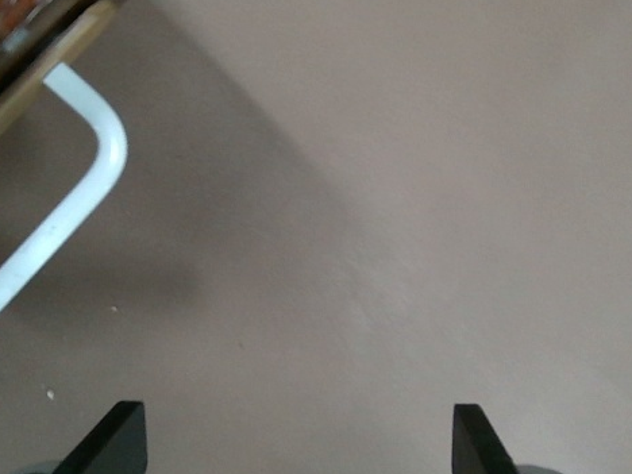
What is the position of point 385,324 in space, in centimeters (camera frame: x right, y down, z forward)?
(4.7, 5.9, 35.1)

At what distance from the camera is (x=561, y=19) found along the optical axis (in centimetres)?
37.4

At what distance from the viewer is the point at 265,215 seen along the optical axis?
31.5cm

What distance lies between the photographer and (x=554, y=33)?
0.37m

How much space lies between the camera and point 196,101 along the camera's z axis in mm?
295

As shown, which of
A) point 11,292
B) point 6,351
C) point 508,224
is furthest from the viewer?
point 508,224

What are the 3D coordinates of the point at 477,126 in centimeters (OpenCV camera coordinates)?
(11.2, -7.7, 35.9)

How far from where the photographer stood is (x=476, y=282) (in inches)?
14.68

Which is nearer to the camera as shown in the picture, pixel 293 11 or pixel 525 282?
pixel 293 11

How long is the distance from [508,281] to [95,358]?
282 mm

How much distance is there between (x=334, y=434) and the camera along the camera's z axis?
1.139ft

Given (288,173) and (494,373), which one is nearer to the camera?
(288,173)

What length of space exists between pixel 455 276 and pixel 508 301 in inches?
2.07

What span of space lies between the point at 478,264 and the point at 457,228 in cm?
3.2

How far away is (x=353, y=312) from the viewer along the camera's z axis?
1.122 ft

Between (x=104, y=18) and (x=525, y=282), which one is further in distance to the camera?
(x=525, y=282)

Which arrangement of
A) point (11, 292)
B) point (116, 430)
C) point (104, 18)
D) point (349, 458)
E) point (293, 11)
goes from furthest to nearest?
point (349, 458), point (293, 11), point (104, 18), point (11, 292), point (116, 430)

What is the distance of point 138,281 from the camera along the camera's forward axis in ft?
0.97

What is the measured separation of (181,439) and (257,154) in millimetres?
175

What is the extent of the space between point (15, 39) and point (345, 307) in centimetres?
25.5

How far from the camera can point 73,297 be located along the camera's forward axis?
0.932 ft

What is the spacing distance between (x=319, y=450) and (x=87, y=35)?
0.28 meters

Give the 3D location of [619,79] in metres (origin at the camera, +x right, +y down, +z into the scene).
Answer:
(0.237, -0.124, 0.399)
